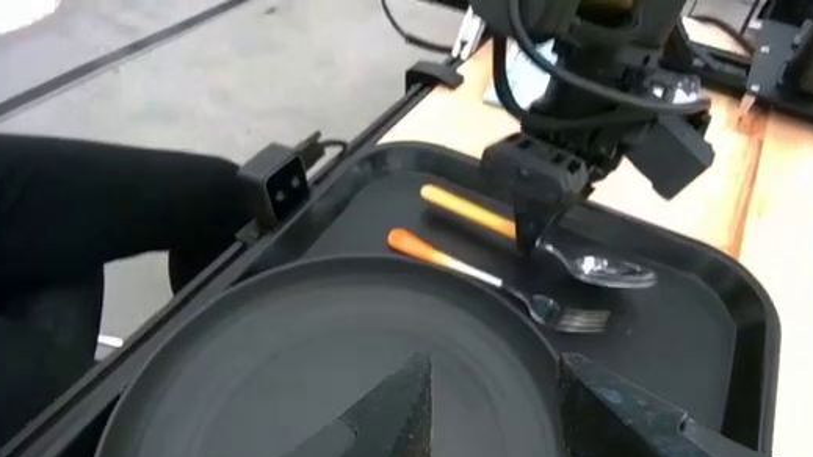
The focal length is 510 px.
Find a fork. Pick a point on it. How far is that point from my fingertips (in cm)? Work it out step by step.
Where the fingertips would meet: at (503, 370), depth ~ 10.9 cm
Fork: at (567, 320), depth ~ 36.3 cm
Forward = object depth - fingertip depth = 36.3 - 10.9 = 25.4 cm
Right of the fingertips ~ 7.1 cm
Down from the fingertips ~ 0.7 cm
Total distance = sqrt(forward**2 + right**2 + down**2) = sqrt(25.4**2 + 7.1**2 + 0.7**2) = 26.4 cm
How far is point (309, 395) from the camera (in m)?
0.306
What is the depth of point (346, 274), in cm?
35.1
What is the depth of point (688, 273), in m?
0.398
